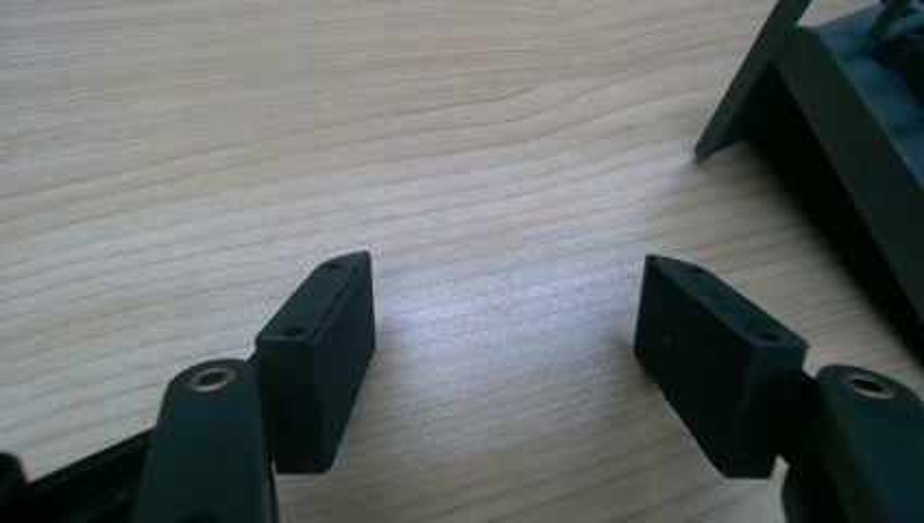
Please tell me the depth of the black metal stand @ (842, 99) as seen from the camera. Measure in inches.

~3.9in.

